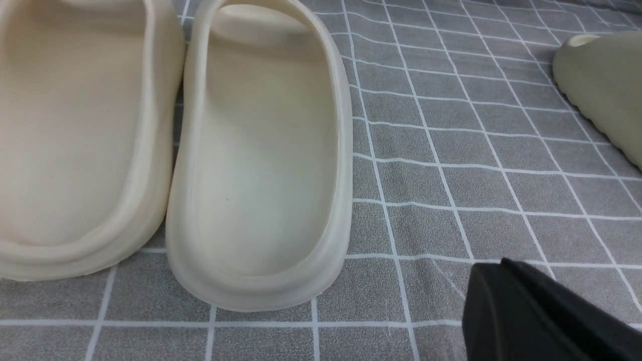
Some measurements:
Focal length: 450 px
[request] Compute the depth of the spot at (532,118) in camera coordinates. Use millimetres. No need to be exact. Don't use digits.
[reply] three hundred seventy-one millimetres
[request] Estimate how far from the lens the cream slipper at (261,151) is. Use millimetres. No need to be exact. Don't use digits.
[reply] two hundred sixty millimetres
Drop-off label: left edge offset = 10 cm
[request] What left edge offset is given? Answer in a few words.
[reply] 10 cm
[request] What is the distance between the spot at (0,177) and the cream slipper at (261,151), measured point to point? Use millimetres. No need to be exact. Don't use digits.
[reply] one hundred twenty-seven millimetres
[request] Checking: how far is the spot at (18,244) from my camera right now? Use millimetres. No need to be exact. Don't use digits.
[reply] one hundred eighty-four millimetres
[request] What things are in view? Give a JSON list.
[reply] ["cream slipper-like object", "cream slipper-like object", "rounded beige-green object", "black gripper"]
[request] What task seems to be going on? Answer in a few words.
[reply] Possibly picking up or arranging items
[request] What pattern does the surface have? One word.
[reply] Grid
